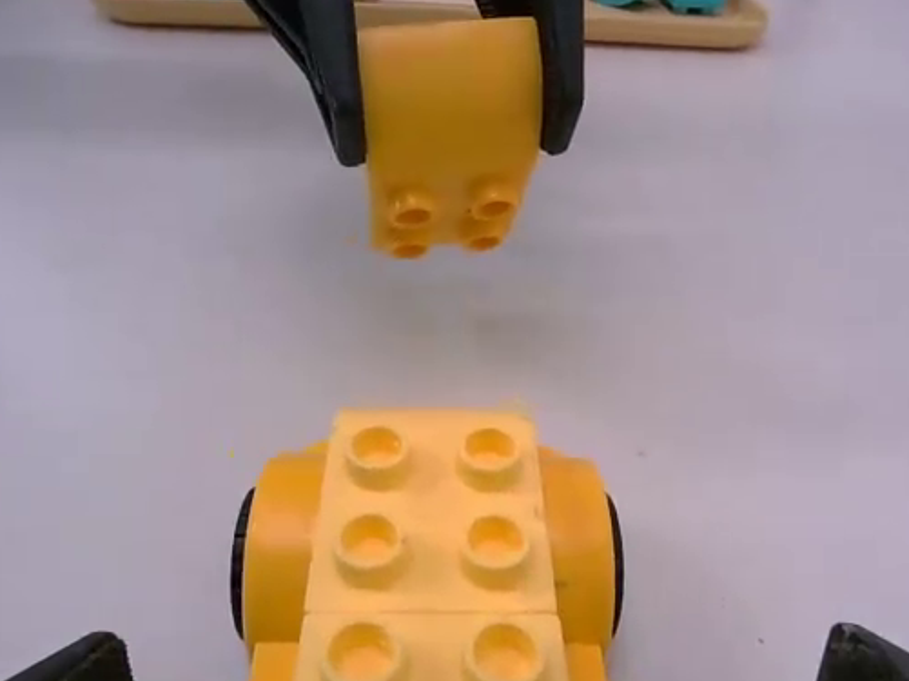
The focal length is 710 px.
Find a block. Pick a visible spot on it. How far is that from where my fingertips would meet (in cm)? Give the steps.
Where the fingertips would meet: pixel (473, 669), depth ≈ 9.5 cm
Block: pixel (427, 525), depth ≈ 9.7 cm
Ahead = object depth − fingertip depth = 9.7 − 9.5 = 0.2 cm
Right of the fingertips ≈ -0.6 cm
Down from the fingertips ≈ -1.9 cm
Total distance = √(ahead² + right² + down²) = √(0.2² + (-0.6)² + (-1.9)²) = 2.0 cm
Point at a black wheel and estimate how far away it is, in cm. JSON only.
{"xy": [245, 507], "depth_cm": 11.2}
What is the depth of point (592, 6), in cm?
43.1
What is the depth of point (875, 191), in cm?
27.3
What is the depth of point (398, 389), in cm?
17.5
